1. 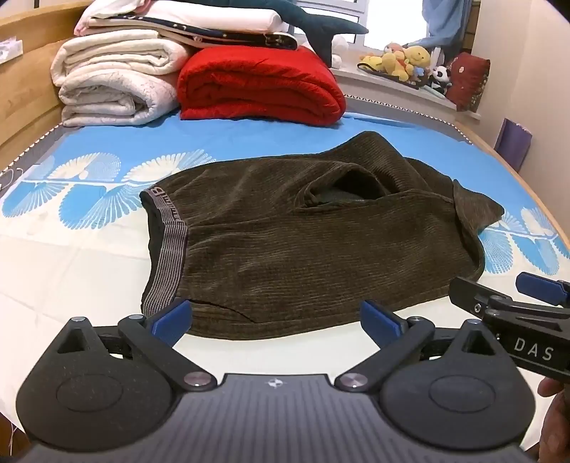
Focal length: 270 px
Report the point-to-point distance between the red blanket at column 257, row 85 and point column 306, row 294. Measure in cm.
I'd say 71.7 cm.
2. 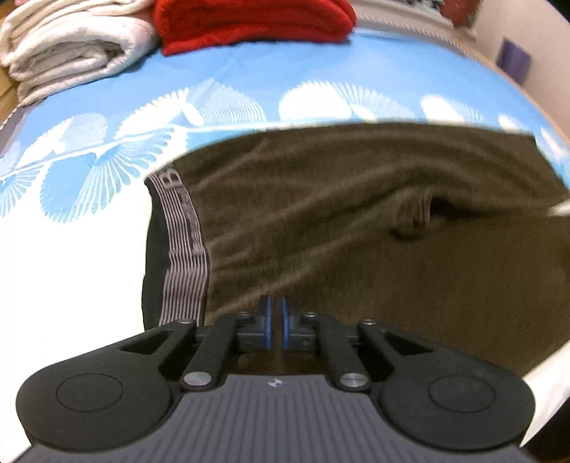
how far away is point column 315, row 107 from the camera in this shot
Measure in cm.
It's about 44.8 cm away.
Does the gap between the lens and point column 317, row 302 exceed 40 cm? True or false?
false
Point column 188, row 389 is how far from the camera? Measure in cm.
I'd estimate 5.6 cm.
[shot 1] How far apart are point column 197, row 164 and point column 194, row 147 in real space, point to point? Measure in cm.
Around 11.3 cm.
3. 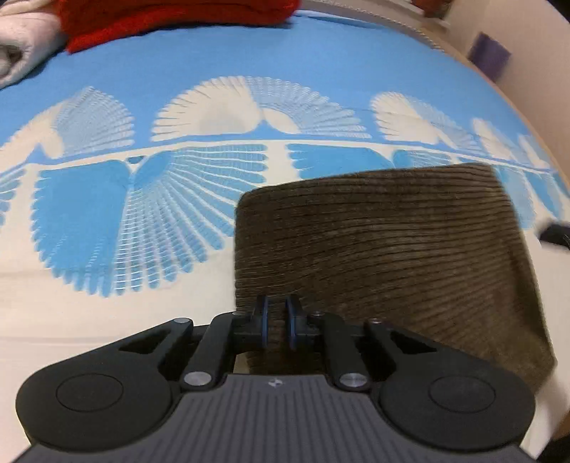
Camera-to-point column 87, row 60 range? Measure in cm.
Depth: 35.5 cm.
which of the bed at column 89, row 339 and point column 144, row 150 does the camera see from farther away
Point column 144, row 150, it's more distant.
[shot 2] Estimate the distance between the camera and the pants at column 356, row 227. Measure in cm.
It's 27.8 cm away.
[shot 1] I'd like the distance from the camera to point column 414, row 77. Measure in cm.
I'd estimate 122.9 cm.
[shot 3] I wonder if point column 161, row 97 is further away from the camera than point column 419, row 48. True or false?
false
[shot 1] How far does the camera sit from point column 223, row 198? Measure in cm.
Depth: 51.2 cm.
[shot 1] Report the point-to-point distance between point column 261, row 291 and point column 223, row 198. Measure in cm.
Best guess: 23.9 cm.
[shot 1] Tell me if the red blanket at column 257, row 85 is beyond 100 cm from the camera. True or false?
false
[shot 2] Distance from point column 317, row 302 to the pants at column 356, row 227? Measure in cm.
I get 9.2 cm.
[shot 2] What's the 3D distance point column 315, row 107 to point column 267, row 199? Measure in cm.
They're about 26.7 cm apart.
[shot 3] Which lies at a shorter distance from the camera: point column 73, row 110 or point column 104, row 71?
Point column 73, row 110, by the look of it.
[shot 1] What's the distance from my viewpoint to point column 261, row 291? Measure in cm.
About 35.0 cm.
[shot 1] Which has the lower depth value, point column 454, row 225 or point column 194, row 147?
Point column 454, row 225.
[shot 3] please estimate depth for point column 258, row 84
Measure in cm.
Looks like 35.5 cm.
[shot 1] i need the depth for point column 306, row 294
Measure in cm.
Its depth is about 33.3 cm.
